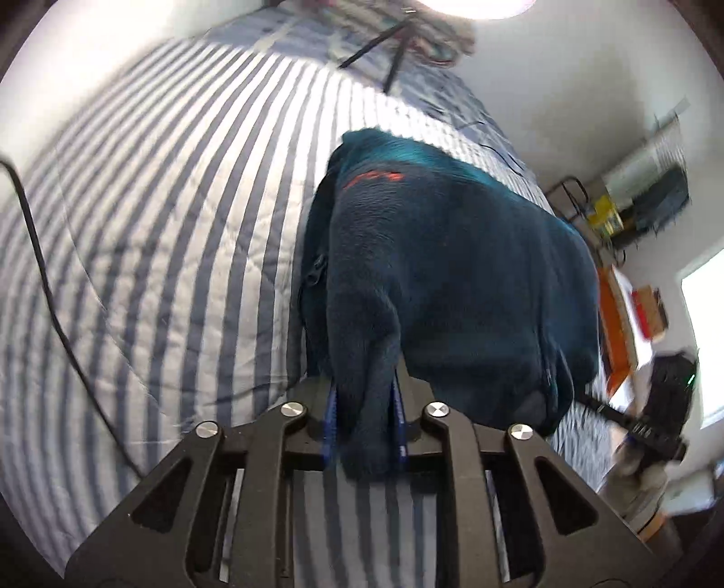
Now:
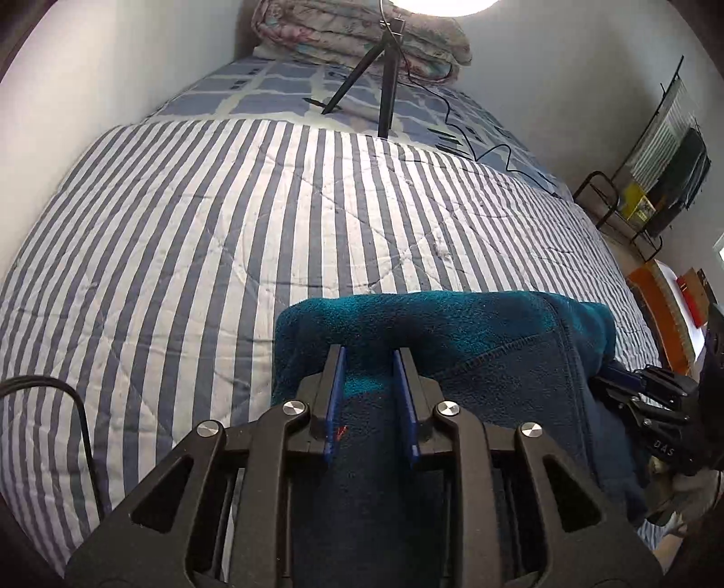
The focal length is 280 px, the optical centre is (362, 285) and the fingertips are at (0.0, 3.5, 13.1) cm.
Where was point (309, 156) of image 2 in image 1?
[329, 93]
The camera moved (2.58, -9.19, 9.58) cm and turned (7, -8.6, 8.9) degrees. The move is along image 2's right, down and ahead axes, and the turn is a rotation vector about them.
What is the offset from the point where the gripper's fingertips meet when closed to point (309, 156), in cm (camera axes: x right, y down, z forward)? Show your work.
Match in image 1: (329, 93)
Lens distortion: too large to triangulate
Estimated depth ≈ 29.3 cm
Right of the camera ≈ -6.1 cm
Down from the camera ≈ -14.9 cm
From the fingertips = (right, down, depth) − fingertips = (-6.1, -14.9, 29.3) − (0.0, 3.5, 13.1) = (-6.1, -18.4, 16.2) cm
Between the fingers? no
